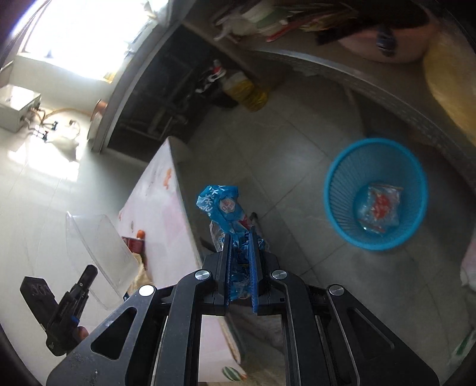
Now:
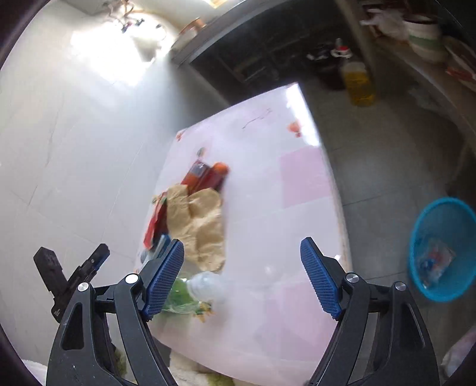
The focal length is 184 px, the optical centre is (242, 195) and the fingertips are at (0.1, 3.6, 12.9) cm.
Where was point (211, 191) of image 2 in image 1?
[135, 255]
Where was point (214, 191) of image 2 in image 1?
[137, 254]
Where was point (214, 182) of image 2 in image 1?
[136, 247]
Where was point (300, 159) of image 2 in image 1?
[170, 207]
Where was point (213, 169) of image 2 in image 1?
[133, 238]
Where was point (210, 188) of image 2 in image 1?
[134, 253]
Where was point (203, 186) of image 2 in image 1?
[130, 252]
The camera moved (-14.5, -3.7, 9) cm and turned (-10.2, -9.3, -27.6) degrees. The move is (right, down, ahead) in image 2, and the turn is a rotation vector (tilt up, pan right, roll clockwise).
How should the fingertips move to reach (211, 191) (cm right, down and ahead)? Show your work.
In image 1: (135, 255)
Lens distortion: too large to triangulate
Depth ≈ 31.0 cm
Right of the camera = (x − centre x) × depth / focal length = (211 − 242) × 31.0 / 184 = -5.2 cm
Down from the camera = (y − centre y) × depth / focal length = (191 − 195) × 31.0 / 184 = -0.7 cm
From the fingertips = (right, down, depth) − fingertips = (-5.2, -0.7, 31.0) − (0.1, 3.6, 12.9) = (-5.3, -4.3, 18.1) cm
Would closing now pinch that exact spot? no
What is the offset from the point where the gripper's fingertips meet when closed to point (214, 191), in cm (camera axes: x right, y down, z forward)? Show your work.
In image 1: (137, 254)
Lens distortion: too large to triangulate
Depth ≈ 31.2 cm
Right of the camera = (x − centre x) × depth / focal length = (214 − 242) × 31.2 / 184 = -4.7 cm
Down from the camera = (y − centre y) × depth / focal length = (191 − 195) × 31.2 / 184 = -0.7 cm
From the fingertips = (right, down, depth) − fingertips = (-4.7, -0.7, 31.2) − (0.1, 3.6, 12.9) = (-4.8, -4.3, 18.3) cm
Would closing now pinch that exact spot? no
